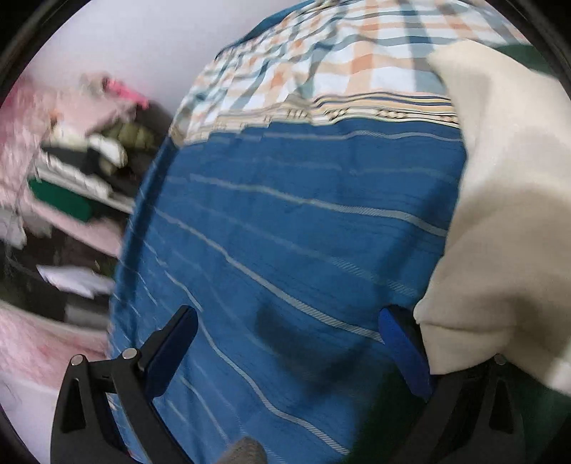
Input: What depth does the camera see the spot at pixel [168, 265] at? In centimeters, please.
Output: Around 26.4cm.
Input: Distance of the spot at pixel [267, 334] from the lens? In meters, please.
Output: Around 0.137m.
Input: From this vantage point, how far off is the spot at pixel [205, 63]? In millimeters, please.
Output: Around 781mm.
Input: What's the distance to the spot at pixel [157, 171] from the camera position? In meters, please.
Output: Around 0.403m.
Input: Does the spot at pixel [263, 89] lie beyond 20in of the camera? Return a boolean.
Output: False
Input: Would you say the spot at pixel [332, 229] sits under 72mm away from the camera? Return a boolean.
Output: False
